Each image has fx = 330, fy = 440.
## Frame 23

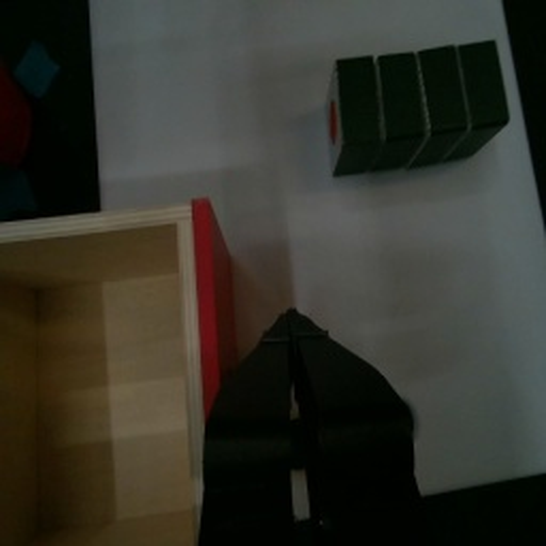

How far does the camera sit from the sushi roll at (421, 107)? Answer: ~16.1 cm.
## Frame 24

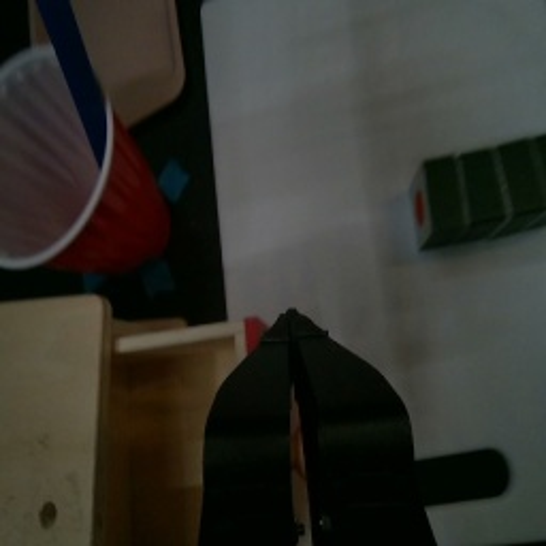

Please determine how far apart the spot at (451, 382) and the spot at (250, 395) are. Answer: ~17.5 cm.
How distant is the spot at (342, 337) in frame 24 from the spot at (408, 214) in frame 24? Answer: ~8.0 cm.
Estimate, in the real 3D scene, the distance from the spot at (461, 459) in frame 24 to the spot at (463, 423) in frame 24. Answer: ~1.6 cm.
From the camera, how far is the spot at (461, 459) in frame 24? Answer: ~20.2 cm.
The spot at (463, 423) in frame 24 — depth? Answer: ~20.4 cm.
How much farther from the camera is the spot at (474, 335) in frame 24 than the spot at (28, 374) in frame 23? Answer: 3.9 cm.
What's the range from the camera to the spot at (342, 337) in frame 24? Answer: ~22.3 cm.
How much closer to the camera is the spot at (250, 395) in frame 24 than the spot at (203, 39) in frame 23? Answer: 12.0 cm.
